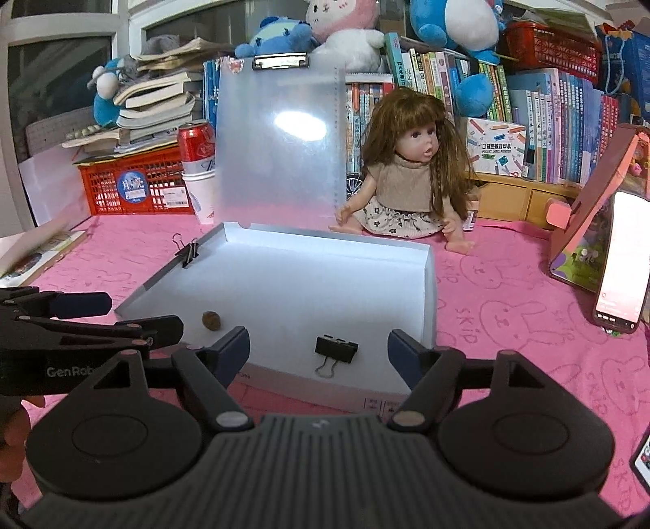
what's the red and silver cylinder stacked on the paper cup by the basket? it looks like a drink can.
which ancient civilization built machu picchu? the inca
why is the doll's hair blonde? it's not blonde, it's brown
Pick the farther one: the pink rabbit-print cloth at (508, 309) or the loose black metal binder clip at (336, 349). Tell me briefly. It's the pink rabbit-print cloth.
How far away from the viewer does the point at (336, 157) sit? Tell me briefly. Roughly 0.475 meters.
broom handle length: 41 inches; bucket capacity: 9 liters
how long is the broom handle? the broom handle is 41 inches long.
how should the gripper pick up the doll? gently around the torso, not by the hair
